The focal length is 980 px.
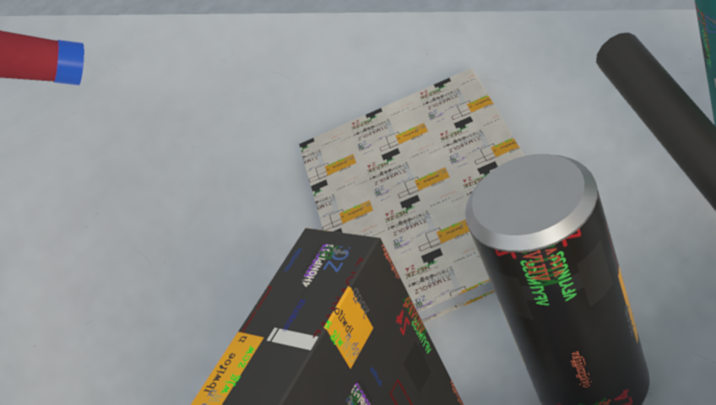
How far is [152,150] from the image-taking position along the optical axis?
76.5 cm

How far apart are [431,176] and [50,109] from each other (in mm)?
423

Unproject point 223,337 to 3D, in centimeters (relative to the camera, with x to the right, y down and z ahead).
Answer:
(-8.1, 8.1, 58.8)

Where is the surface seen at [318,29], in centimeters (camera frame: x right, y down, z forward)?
(-3.2, -14.2, 80.5)

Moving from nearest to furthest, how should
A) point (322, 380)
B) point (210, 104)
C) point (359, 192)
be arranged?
point (322, 380) → point (359, 192) → point (210, 104)

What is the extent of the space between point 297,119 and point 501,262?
365mm

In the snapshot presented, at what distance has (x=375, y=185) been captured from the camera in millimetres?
621

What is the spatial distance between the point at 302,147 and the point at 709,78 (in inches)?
11.67

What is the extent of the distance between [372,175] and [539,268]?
262 millimetres

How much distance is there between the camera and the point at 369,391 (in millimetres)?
365

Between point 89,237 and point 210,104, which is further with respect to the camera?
point 210,104

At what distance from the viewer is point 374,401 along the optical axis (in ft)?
1.21

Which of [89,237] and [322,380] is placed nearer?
[322,380]

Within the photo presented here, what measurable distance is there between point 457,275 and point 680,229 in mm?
121

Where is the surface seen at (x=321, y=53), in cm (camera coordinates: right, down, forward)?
(-2.9, -11.8, 77.8)

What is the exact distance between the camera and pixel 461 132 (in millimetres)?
628

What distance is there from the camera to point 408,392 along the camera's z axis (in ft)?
1.28

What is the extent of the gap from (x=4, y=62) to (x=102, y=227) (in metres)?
0.14

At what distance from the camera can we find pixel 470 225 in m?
0.39

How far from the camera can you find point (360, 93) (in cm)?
71.9

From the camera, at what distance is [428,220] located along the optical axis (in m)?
0.58

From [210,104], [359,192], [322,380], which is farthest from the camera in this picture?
[210,104]

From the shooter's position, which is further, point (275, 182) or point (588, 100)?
point (275, 182)
